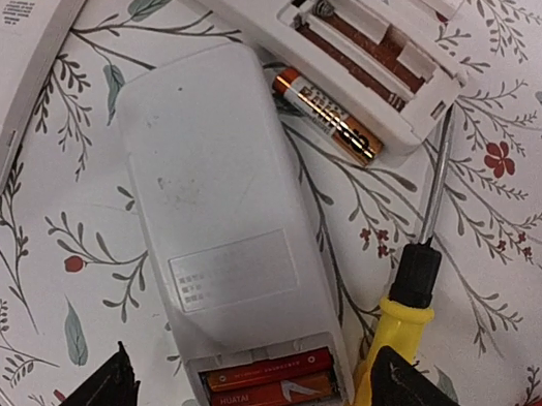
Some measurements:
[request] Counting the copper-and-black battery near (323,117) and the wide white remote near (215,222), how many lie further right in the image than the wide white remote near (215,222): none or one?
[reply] one
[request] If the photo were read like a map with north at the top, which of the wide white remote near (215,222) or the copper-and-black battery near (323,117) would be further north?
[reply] the copper-and-black battery
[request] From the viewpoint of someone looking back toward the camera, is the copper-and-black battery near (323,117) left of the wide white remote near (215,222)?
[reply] yes
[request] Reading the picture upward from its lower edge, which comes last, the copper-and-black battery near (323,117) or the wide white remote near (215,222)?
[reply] the copper-and-black battery
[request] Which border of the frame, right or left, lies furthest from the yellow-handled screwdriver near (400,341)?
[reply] left
